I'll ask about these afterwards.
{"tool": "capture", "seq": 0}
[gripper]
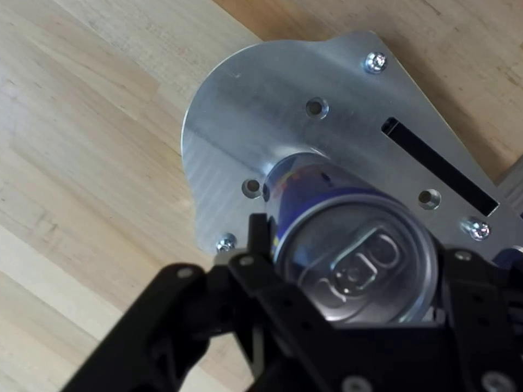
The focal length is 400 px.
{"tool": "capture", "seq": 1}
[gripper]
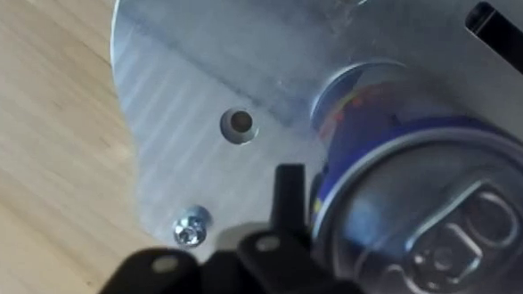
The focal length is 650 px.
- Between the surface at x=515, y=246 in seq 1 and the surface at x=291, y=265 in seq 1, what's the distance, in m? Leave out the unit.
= 0.056
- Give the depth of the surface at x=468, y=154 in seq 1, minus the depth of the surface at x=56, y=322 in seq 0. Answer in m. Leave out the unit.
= -0.196
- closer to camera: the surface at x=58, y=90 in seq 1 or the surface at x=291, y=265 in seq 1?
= surface at x=291, y=265 in seq 1
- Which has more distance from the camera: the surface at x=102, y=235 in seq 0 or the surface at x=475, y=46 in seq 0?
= surface at x=102, y=235 in seq 0
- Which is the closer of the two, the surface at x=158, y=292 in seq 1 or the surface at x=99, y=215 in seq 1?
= surface at x=158, y=292 in seq 1
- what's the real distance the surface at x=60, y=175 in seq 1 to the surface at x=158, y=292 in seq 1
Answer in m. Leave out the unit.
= 0.196
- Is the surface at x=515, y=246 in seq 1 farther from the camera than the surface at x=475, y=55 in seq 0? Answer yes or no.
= No
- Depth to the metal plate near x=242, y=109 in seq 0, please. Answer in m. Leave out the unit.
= 0.268
